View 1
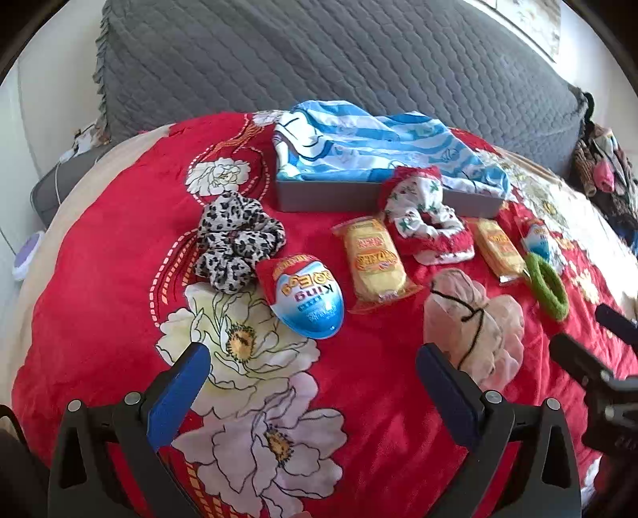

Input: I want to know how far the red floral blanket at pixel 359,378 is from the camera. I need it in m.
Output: From the viewpoint of this photo, the red floral blanket at pixel 359,378 is 0.148 m away.
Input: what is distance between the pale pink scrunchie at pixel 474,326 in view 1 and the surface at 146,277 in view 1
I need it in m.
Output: The distance of the pale pink scrunchie at pixel 474,326 in view 1 from the surface at 146,277 in view 1 is about 0.253 m.
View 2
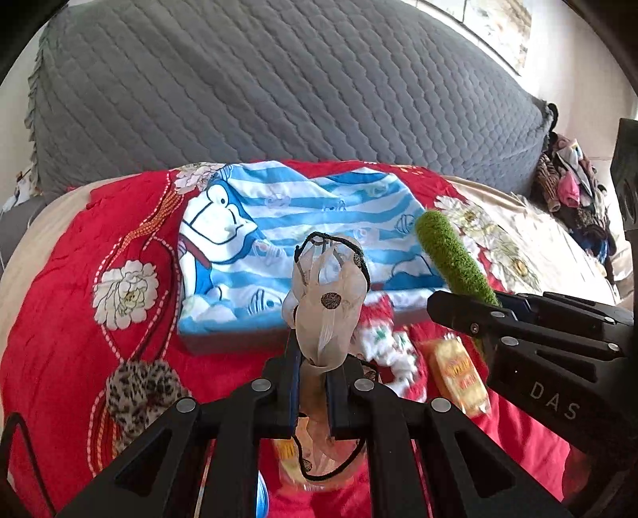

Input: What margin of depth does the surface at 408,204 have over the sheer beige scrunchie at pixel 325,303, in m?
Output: Subtracting the depth of the sheer beige scrunchie at pixel 325,303 from that of the surface at 408,204 gives 0.240 m.
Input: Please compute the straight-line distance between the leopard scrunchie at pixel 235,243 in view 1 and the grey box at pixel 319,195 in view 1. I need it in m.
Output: Measured in 3D, the distance from the leopard scrunchie at pixel 235,243 in view 1 to the grey box at pixel 319,195 in view 1 is 0.105 m.
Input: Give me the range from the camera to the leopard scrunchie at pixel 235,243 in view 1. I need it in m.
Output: The estimated depth of the leopard scrunchie at pixel 235,243 in view 1 from the camera is 0.192 m.
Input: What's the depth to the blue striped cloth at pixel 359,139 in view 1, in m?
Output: The camera's distance to the blue striped cloth at pixel 359,139 in view 1 comes out to 0.376 m.
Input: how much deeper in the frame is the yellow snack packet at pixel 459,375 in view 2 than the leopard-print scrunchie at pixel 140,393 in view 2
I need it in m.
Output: The front-to-back separation from the leopard-print scrunchie at pixel 140,393 in view 2 back to the yellow snack packet at pixel 459,375 in view 2 is 0.050 m.
